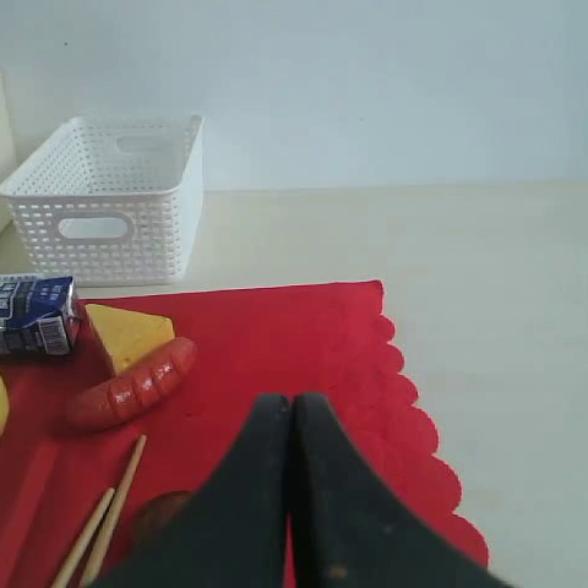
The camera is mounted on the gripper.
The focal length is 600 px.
**Question:** is the gripper right of the chopsticks @ (108, 528)
Answer yes or no.
**Answer:** Yes.

**Question:** In the image, to point at the chopsticks @ (108, 528), up or down for the end effector? Answer in a sentence.
**Answer:** Aiming the end effector at the chopsticks @ (108, 528) requires, in the camera image, a move down.

**Question:** Depth estimate for the chopsticks @ (108, 528), please. In m, please. Answer in a sentence.
**Answer:** The chopsticks @ (108, 528) appears at a camera distance of 0.310 m.

